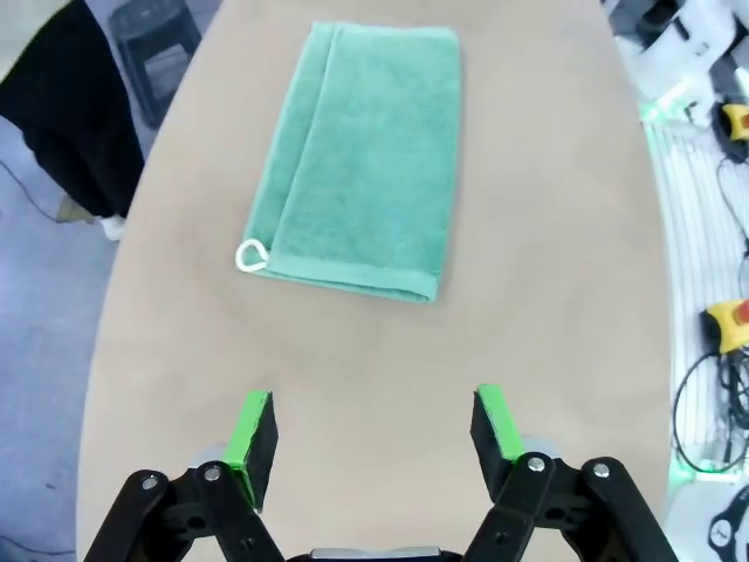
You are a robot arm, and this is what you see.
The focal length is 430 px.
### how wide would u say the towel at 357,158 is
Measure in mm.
Roughly 193 millimeters.

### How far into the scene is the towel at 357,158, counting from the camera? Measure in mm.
Roughly 416 millimeters.

